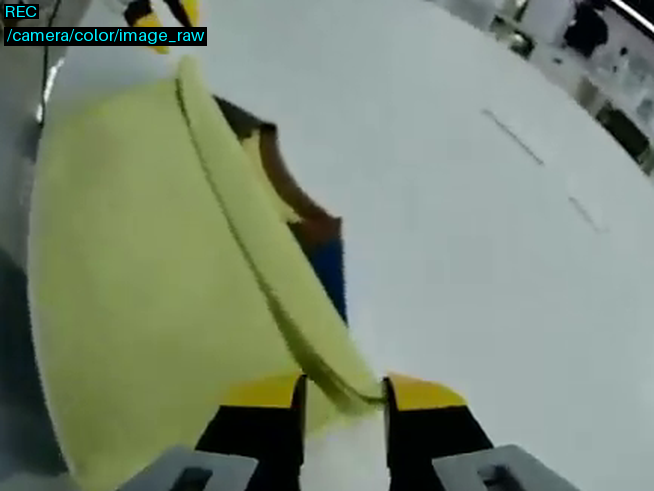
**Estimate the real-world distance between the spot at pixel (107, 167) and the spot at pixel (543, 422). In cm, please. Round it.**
My estimate is 40 cm.

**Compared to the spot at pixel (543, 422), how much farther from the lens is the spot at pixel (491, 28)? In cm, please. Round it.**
206 cm, approximately.

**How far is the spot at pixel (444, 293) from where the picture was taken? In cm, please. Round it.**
22 cm.

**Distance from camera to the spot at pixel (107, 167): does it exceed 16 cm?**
yes

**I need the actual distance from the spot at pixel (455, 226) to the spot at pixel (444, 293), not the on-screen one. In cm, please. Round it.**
Estimated: 7 cm.

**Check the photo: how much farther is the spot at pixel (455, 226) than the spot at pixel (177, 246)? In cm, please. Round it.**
About 6 cm.

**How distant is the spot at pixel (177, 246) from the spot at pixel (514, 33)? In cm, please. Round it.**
That's roughly 331 cm.

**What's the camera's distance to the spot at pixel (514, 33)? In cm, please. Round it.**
Approximately 213 cm.

